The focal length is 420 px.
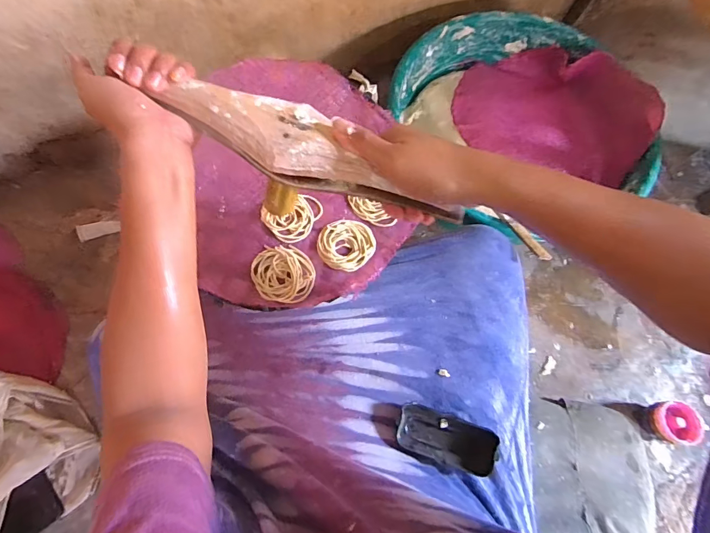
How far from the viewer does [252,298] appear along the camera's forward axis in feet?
1.525

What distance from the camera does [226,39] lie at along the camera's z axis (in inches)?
26.84

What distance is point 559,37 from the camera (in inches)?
32.01

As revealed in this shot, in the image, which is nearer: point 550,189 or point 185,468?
point 185,468

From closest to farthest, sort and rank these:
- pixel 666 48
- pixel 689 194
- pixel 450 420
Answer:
pixel 450 420 → pixel 689 194 → pixel 666 48

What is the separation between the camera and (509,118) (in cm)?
78.0

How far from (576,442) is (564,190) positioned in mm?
515

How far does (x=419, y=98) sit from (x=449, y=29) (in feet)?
0.401

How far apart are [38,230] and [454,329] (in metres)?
0.755

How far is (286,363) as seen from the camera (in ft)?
1.721

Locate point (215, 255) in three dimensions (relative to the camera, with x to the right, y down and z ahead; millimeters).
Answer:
(-166, -13, 481)

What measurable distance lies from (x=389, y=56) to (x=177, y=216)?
682mm

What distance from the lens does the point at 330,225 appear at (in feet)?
1.672

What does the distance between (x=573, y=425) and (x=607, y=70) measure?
0.599m

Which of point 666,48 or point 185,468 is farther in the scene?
point 666,48

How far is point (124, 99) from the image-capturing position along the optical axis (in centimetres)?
31.4

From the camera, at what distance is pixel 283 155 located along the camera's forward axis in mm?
338

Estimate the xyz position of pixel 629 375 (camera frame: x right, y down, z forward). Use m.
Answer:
(0.474, 0.189, 0.786)

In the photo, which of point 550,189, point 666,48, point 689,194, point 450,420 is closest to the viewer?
point 550,189

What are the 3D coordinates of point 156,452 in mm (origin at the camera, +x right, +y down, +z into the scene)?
(-138, 129, 276)

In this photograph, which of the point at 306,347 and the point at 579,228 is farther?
the point at 306,347

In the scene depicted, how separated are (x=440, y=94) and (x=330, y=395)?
608mm

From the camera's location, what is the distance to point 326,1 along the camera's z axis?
702mm
